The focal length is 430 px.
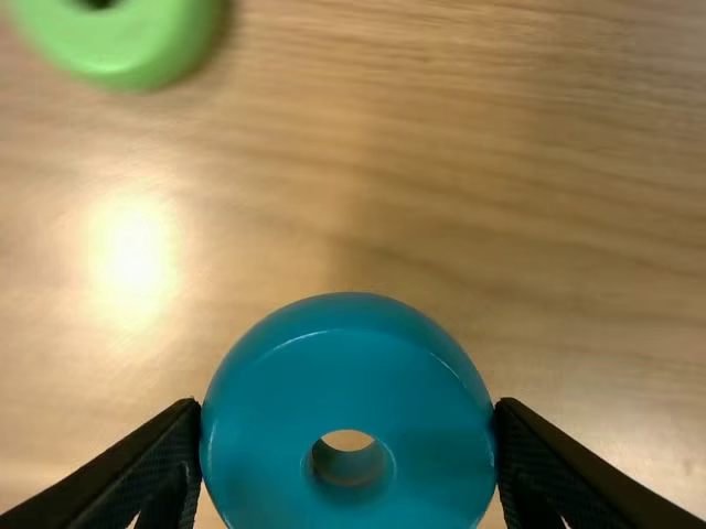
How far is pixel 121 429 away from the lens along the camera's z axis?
162 millimetres

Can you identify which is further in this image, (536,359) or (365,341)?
(536,359)

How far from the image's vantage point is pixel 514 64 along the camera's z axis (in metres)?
0.132

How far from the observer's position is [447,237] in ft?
0.478

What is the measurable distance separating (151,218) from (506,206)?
0.390ft

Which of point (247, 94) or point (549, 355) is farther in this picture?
point (549, 355)

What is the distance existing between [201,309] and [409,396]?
0.305ft

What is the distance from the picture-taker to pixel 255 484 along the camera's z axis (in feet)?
0.283

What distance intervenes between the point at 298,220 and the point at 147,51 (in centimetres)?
6.4

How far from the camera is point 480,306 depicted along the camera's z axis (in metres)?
0.153

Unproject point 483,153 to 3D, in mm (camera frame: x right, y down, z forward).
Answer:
(45, -37, 139)

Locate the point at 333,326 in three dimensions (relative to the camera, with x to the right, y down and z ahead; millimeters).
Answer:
(-2, 11, 81)

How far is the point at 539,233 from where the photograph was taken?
0.146m

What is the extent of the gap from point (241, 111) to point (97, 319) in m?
0.089

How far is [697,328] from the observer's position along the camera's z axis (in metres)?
0.157

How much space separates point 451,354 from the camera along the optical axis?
0.086 metres
